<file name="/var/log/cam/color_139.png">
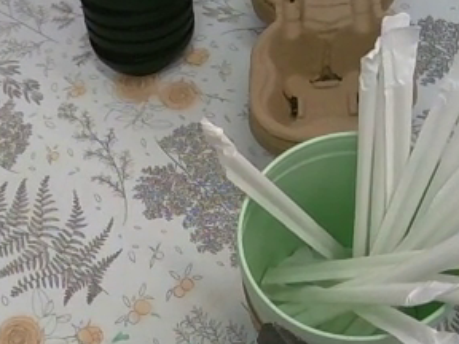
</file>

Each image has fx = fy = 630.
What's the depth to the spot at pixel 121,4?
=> The spot at pixel 121,4 sits about 479 mm away.
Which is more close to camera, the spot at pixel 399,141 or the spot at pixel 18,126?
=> The spot at pixel 399,141 is closest.
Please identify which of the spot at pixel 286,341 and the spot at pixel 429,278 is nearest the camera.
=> The spot at pixel 286,341 is the nearer one.
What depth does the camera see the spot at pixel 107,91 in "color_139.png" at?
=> I'd estimate 542 mm.
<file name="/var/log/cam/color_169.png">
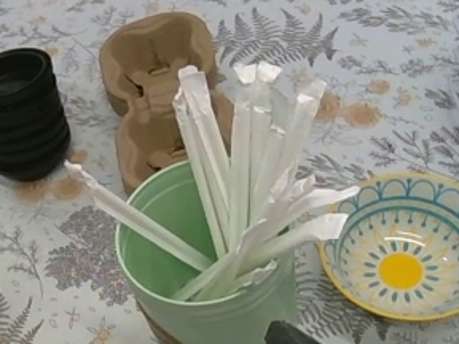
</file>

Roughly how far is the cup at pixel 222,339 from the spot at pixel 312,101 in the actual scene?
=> Somewhere around 148 mm.
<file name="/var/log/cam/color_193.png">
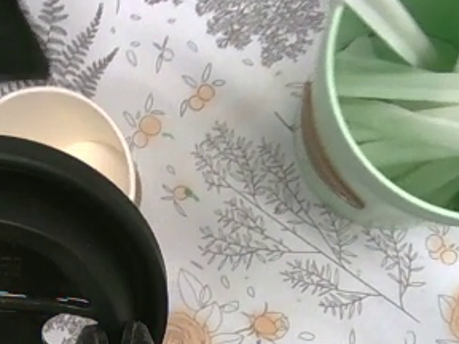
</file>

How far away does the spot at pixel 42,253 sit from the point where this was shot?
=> 130 mm.
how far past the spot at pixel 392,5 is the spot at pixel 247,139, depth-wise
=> It's 135 mm deeper.
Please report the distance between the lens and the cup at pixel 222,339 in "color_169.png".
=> The depth is 375 mm.
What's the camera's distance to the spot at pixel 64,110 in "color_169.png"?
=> I'd estimate 670 mm.
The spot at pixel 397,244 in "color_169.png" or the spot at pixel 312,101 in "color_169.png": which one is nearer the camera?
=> The spot at pixel 312,101 in "color_169.png".
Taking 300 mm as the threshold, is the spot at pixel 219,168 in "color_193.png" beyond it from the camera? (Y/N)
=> Y
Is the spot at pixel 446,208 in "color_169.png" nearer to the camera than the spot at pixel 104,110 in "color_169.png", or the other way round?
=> Looks like the spot at pixel 446,208 in "color_169.png".
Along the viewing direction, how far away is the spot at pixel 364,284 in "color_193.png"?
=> Depth: 357 mm.
